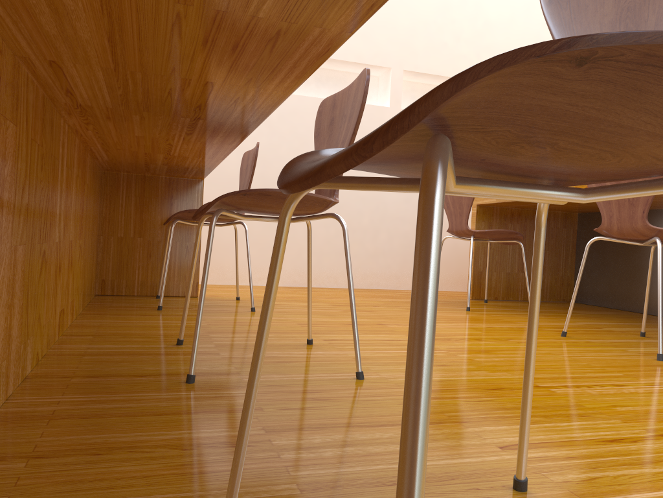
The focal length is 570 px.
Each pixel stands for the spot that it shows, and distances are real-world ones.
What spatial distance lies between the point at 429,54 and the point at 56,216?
10.1ft

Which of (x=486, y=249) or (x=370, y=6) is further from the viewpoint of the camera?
(x=486, y=249)

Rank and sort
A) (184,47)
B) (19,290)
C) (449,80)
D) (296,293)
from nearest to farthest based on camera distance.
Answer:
1. (449,80)
2. (184,47)
3. (19,290)
4. (296,293)

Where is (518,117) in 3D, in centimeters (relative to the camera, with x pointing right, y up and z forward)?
(10, 7, 31)

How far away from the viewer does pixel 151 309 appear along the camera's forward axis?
219cm

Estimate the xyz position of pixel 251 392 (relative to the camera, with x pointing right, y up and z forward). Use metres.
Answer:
(-0.08, -0.14, 0.57)

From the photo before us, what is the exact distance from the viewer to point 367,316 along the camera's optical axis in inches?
91.6

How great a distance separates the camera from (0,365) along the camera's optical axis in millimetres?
906

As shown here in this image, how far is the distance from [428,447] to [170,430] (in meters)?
0.38

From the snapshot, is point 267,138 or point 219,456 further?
point 267,138

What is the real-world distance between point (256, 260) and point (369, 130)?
1.13m

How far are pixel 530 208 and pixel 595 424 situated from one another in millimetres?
2588

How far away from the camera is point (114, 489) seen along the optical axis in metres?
0.65

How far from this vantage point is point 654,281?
302 cm

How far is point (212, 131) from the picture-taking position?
1.46 meters

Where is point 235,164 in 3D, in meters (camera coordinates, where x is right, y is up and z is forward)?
(-0.58, 0.52, 3.51)

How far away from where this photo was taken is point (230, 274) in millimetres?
3519

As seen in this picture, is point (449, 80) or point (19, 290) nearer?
point (449, 80)

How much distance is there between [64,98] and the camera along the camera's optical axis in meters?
1.18

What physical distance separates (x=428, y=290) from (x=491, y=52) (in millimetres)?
4164

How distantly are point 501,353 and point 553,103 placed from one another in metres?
1.45

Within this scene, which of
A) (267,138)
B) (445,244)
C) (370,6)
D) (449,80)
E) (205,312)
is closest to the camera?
(449,80)

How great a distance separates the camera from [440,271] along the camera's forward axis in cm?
395
